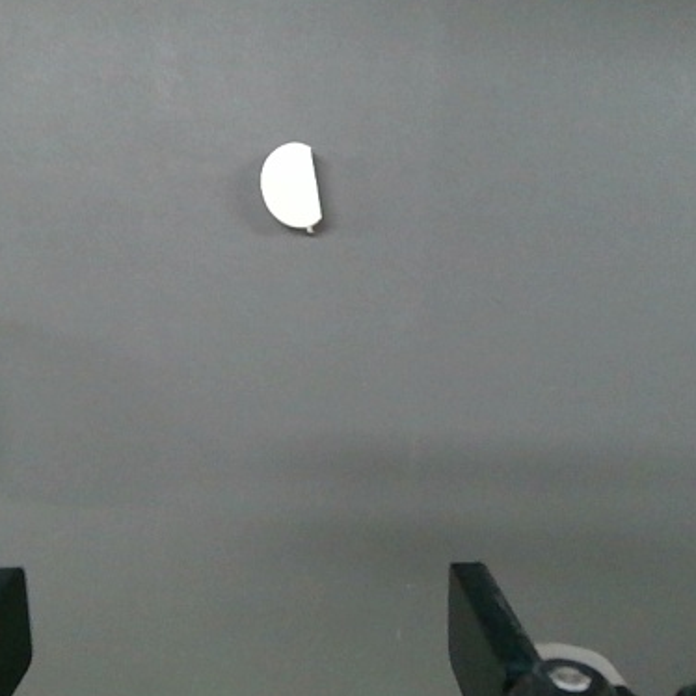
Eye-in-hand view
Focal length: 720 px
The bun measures 0.044 m across.
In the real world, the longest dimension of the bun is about 0.068 m.
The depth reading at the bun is 0.554 m.
